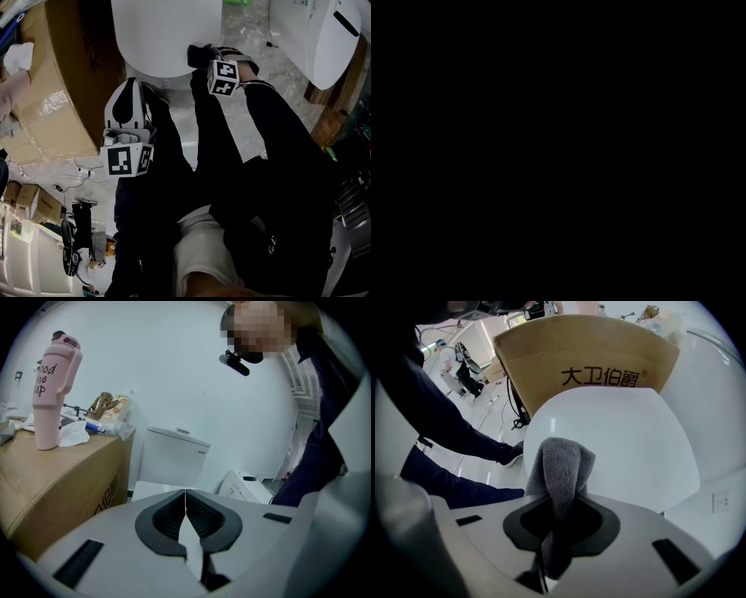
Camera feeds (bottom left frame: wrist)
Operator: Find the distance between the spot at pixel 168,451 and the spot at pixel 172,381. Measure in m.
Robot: roughly 0.479 meters
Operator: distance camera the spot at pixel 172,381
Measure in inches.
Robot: Estimated at 20.3 inches.
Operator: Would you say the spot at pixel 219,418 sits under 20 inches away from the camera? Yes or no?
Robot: no
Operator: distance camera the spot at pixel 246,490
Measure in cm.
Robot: 62.4 centimeters or so.
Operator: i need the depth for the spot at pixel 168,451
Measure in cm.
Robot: The spot at pixel 168,451 sits about 43.3 centimeters away.
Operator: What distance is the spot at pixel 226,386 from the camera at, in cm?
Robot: Maybe 62.0 centimeters.
